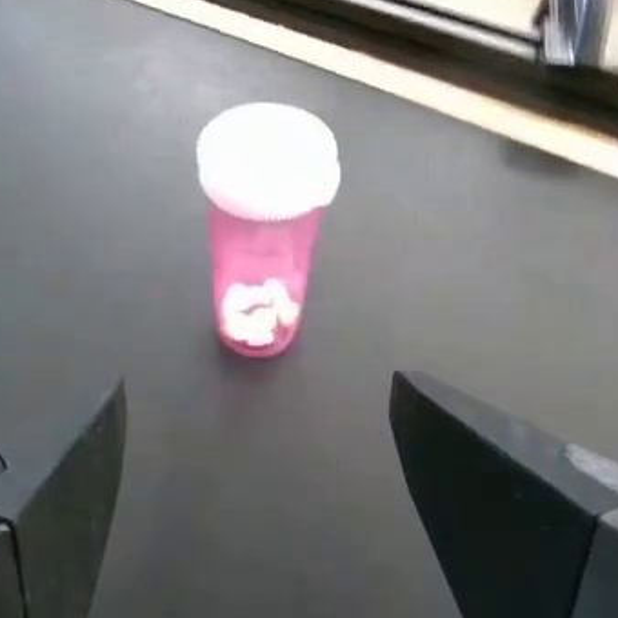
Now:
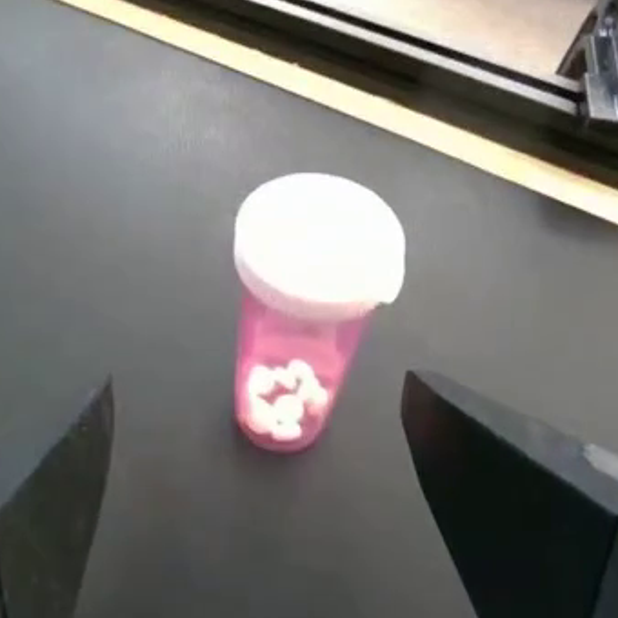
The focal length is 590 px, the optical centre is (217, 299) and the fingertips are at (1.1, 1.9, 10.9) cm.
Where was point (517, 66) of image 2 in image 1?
[480, 17]
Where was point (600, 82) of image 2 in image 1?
[558, 30]
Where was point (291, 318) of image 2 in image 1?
[247, 222]
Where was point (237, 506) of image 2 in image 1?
[225, 415]
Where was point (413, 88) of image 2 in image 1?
[389, 42]
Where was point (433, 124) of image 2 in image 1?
[408, 76]
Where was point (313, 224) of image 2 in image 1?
[265, 145]
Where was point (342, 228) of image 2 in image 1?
[289, 147]
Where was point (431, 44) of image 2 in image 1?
[404, 0]
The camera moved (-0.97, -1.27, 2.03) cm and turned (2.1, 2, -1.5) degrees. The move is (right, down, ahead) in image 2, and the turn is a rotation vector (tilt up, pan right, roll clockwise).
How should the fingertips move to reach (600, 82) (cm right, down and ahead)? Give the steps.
In image 1: (558, 30)
Lens distortion: small
With the camera's turn undone = (558, 30) rotated by (-2.1, -2, 1.5) degrees = (532, 69)
Shift in x = 532 - 600 = -68 px
Pixels from centre = 532 - 217 = 315 px
Depth = (focal length × move right - pixels from centre × move ahead) / shift = (590 × (-0.97) - 315 × 2.03) / (-68) = (-572.3 - 639.45) / (-68) = -1211.75 / (-68) = 17.8 cm
Right of the camera ≈ 11.7 cm
Down from the camera ≈ -6.6 cm
Offset = (right, down, depth) - fingertips = (11.7, -6.6, 17.8) - (1.1, 1.9, 10.9) = (10.6, -8.5, 6.9) cm
Between the fingers? no
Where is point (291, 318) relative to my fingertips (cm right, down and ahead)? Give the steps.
In image 1: (247, 222)
Lens distortion: small
With the camera's turn undone = (247, 222) rotated by (-2.1, -2, 1.5) degrees = (228, 245)
Shift in y = 245 - 318 = -73 px
Pixels from centre = 245 - 299 = -54 px
Depth = (focal length × move down - pixels from centre × move ahead) / shift = (590 × (-1.27) - (-54) × 2.03) / (-73) = (-749.3 - (-109.62)) / (-73) = -639.68 / (-73) = 8.8 cm
Right of the camera = (x - centre x) × depth / focal length = (291 - 217) × 8.8 / 590 = 1.1 cm
Down from the camera = (y - centre y) × depth / focal length = (318 - 299) × 8.8 / 590 = 0.3 cm
Offset = (right, down, depth) - fingertips = (1.1, 0.3, 8.8) - (1.1, 1.9, 10.9) = (0.0, -1.6, -2.1) cm
Between the fingers? no
